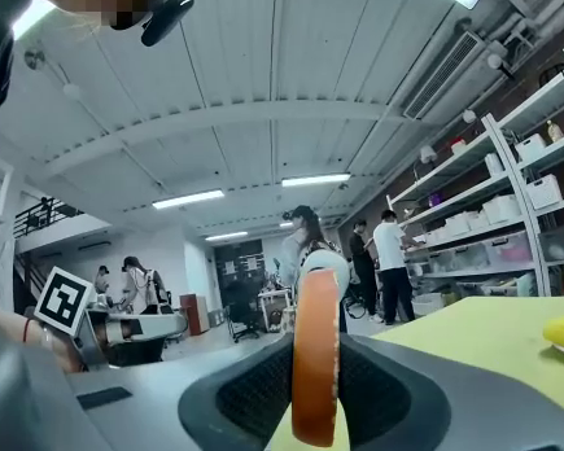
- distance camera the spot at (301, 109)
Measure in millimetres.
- Roughly 2151 millimetres.
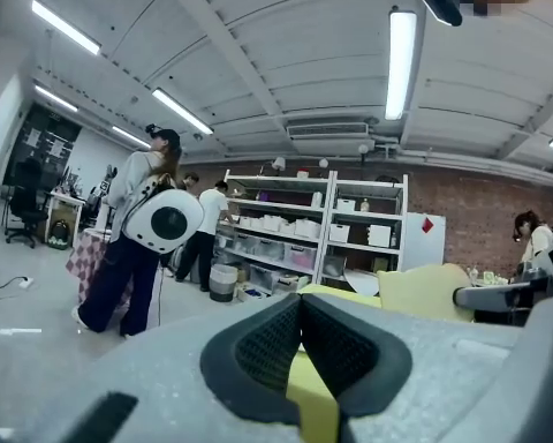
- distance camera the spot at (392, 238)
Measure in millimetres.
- Roughly 2030 millimetres.
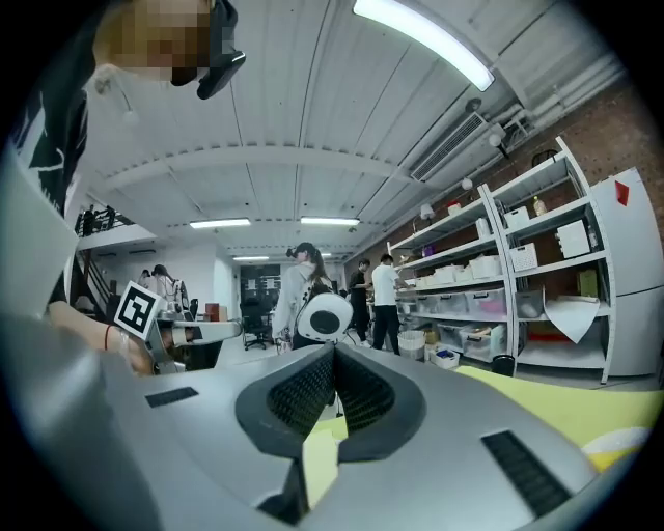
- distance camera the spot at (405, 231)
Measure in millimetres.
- Roughly 3635 millimetres.
